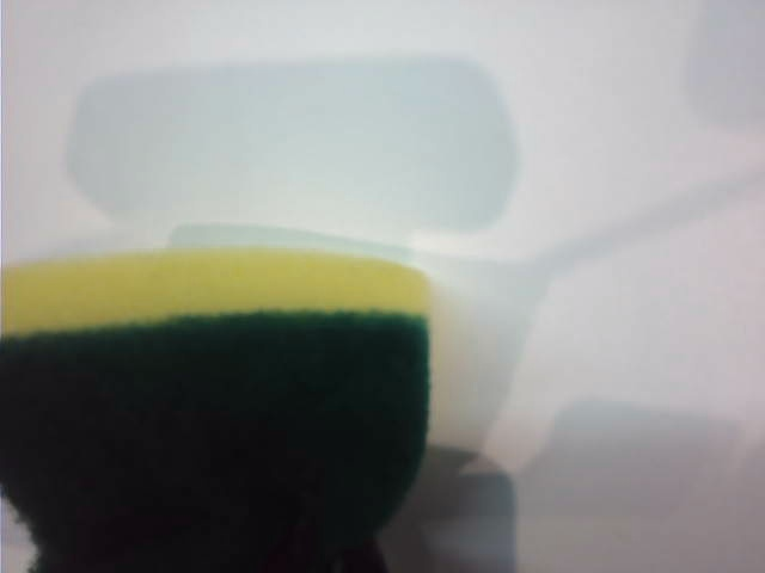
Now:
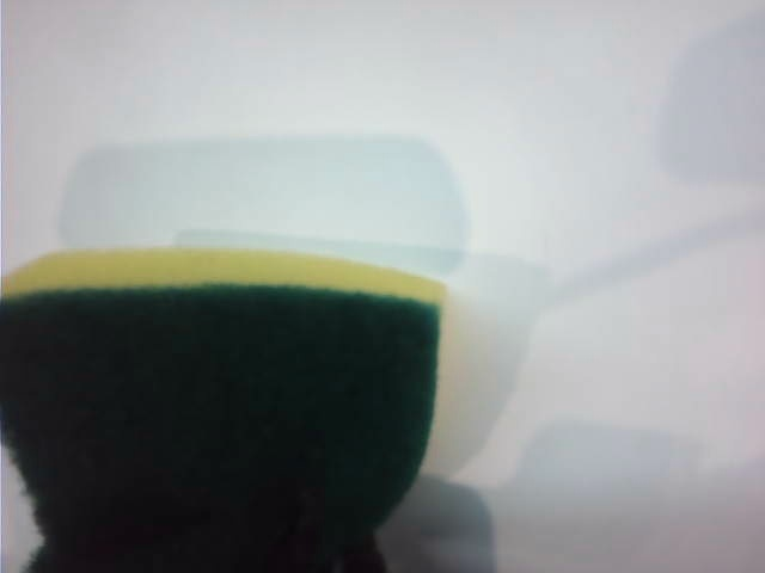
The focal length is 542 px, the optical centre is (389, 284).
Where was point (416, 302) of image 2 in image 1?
moved
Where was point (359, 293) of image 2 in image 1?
moved
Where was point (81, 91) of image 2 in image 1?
out of view
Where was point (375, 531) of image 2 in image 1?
on the gripper
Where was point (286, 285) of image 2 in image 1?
moved
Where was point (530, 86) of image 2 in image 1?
out of view
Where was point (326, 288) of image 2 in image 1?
moved
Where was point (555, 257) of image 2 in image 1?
out of view
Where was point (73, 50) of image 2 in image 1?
out of view
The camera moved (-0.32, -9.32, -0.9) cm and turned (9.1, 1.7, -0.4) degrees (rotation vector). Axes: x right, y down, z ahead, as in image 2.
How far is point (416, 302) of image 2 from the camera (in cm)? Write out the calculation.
Same point in image 1: it moved, so can't triangulate
Depth by eye ≈ 8.9 cm
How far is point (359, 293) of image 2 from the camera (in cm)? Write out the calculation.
Same point in image 1: it moved, so can't triangulate
Depth by eye ≈ 9.0 cm
